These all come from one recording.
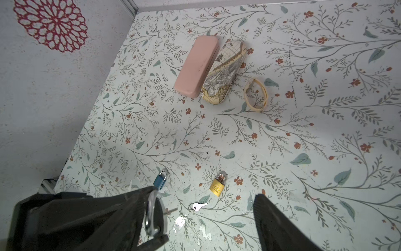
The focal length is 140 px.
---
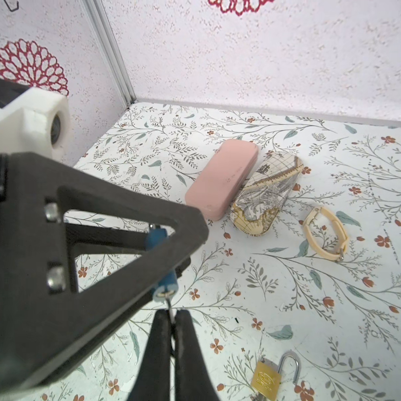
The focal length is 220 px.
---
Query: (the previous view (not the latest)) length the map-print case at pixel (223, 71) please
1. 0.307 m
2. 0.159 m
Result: 2.
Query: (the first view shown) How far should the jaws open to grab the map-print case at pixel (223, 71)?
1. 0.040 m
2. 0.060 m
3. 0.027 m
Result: 2.
